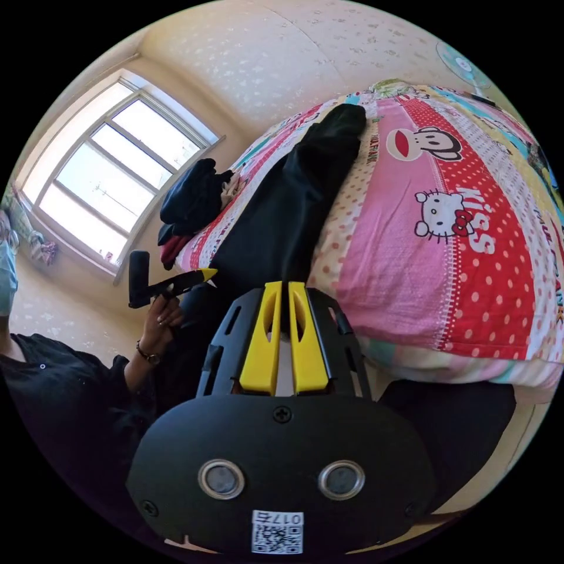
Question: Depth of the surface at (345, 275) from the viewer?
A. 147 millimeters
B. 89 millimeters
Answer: A

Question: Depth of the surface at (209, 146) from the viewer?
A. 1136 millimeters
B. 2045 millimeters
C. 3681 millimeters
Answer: A

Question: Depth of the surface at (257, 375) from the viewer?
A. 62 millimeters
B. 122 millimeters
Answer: A

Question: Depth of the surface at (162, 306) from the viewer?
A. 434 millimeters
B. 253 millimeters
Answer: B

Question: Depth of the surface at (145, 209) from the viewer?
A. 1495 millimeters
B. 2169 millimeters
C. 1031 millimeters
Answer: C

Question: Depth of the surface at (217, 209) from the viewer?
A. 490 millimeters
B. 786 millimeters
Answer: A

